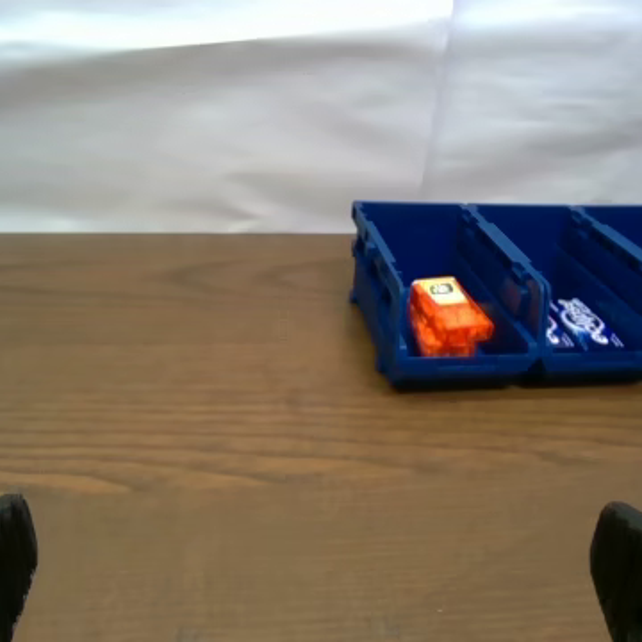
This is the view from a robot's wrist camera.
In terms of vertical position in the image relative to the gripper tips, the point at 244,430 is further up.
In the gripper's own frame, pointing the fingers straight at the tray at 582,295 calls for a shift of 207mm right and 118mm down.
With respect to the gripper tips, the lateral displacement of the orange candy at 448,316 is 83mm right.
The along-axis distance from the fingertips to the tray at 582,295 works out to 377mm.
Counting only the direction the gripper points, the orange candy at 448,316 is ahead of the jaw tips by 295mm.
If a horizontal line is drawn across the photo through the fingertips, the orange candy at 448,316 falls above it.
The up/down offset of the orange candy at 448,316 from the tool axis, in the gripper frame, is 101mm down.
